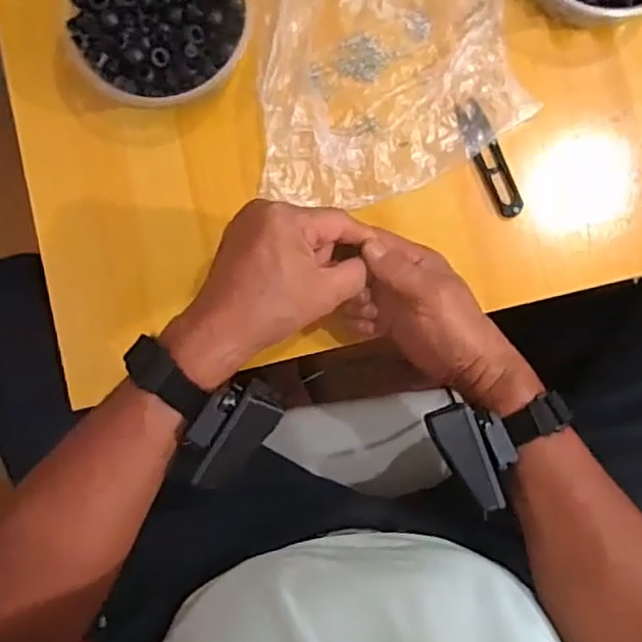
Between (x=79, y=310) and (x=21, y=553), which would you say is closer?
(x=21, y=553)

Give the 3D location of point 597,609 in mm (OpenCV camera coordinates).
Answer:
(161, 167, 371)

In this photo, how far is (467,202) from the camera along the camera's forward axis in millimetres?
504

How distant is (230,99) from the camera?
0.509 meters

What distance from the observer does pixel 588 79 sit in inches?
19.95

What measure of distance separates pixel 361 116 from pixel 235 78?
0.108 metres

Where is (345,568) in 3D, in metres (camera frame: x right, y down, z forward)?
(0.014, 0.144, 0.373)

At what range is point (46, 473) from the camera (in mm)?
375

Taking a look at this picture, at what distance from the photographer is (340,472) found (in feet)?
1.972

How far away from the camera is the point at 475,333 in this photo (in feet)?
1.382

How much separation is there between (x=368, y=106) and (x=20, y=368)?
15.54 inches

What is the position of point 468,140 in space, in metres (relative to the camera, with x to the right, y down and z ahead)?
(0.119, -0.146, 0.499)

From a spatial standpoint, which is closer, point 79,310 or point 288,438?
point 79,310

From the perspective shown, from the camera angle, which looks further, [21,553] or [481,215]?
[481,215]

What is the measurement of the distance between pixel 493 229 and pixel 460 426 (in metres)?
0.175

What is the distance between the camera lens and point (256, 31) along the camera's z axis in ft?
1.650

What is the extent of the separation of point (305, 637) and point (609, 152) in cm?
42.5

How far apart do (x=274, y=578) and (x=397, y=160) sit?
32.2 centimetres

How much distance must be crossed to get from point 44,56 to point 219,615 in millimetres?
456

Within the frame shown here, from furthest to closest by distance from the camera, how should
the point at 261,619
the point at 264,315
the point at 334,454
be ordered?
the point at 334,454 > the point at 264,315 > the point at 261,619

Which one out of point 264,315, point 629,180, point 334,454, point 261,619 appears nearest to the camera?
point 261,619

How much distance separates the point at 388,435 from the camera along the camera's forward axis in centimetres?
60.9

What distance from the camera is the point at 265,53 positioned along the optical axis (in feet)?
1.652
